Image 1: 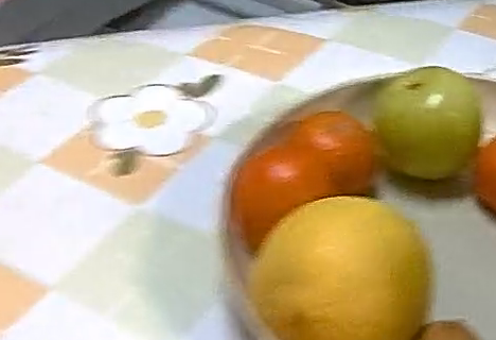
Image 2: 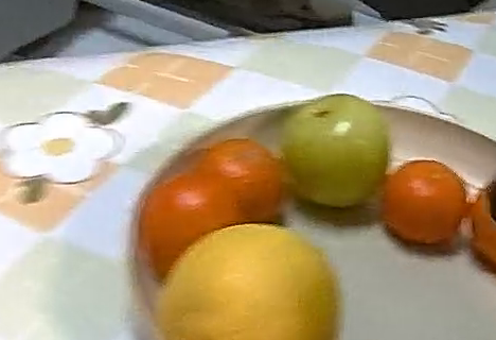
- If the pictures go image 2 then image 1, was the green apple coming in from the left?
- yes
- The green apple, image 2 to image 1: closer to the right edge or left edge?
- right edge
